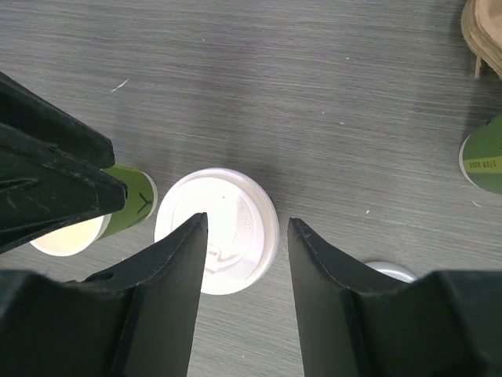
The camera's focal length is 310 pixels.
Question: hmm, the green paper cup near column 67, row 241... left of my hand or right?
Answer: Confirmed: left.

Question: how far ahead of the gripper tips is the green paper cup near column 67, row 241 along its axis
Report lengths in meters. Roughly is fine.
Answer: Around 0.05 m to go.

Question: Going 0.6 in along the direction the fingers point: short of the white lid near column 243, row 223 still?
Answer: Yes

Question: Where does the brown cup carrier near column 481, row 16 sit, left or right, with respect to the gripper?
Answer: That's right.

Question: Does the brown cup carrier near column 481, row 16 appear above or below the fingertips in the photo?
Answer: In the photo, the brown cup carrier near column 481, row 16 is above the fingertips.

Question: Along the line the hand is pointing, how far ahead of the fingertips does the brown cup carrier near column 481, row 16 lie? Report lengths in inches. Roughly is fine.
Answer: I'd say 6 in.

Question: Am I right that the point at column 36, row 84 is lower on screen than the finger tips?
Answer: No.

